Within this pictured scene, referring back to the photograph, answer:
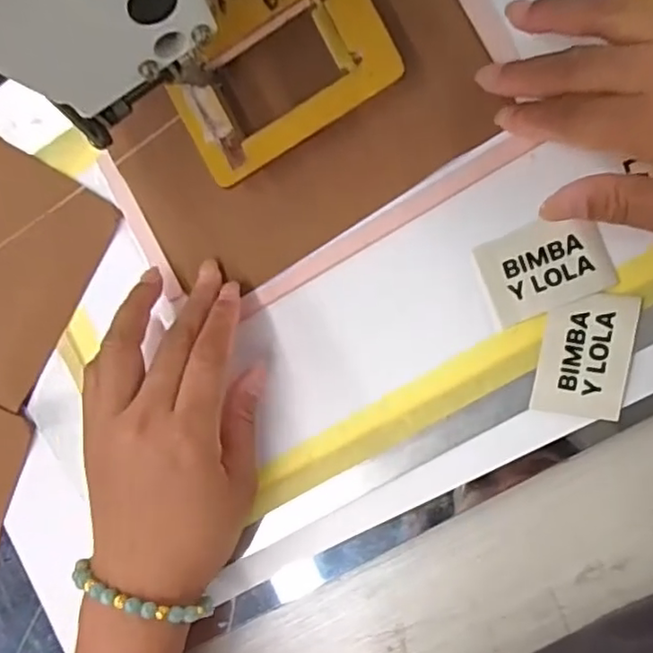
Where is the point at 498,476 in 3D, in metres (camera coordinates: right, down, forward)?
(0.088, 0.078, 0.296)

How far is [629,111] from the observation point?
0.819 ft

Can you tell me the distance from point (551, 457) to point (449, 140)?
165mm

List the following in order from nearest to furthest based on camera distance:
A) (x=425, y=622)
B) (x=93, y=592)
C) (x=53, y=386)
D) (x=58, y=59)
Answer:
(x=58, y=59) < (x=93, y=592) < (x=425, y=622) < (x=53, y=386)

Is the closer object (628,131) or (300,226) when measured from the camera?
(628,131)

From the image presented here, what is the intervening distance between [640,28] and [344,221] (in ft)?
0.500

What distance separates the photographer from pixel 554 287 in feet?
0.959

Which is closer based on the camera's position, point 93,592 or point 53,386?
point 93,592

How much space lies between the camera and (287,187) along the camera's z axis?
1.094 feet

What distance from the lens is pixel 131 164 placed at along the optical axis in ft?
1.183

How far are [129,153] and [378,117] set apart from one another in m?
0.136

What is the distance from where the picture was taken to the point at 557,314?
291 mm

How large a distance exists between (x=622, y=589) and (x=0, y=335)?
370 mm

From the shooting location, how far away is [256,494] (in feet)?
1.021

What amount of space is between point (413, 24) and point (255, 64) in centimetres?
8.2

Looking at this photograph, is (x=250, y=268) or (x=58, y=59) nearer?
(x=58, y=59)

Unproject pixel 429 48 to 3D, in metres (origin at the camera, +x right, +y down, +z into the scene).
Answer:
(0.053, -0.131, 0.326)

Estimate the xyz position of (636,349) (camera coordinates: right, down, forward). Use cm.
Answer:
(14.9, 1.3, 28.0)

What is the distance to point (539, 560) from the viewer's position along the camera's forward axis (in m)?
0.296

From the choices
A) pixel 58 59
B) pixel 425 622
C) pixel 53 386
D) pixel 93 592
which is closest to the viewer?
pixel 58 59

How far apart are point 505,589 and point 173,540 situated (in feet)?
0.564

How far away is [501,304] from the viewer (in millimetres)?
299

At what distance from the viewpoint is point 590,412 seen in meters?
0.280
